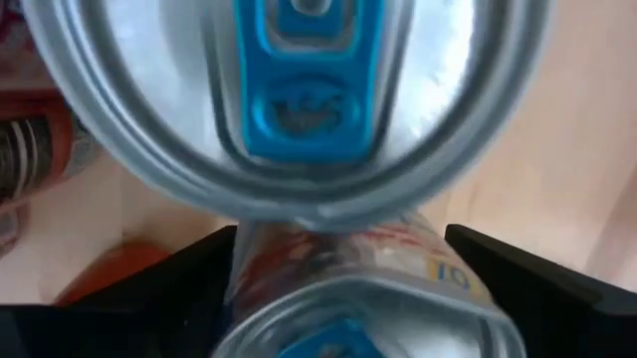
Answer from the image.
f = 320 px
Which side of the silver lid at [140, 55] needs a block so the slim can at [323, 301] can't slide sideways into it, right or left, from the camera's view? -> Right.
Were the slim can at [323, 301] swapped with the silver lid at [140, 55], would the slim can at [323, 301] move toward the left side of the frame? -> Yes.
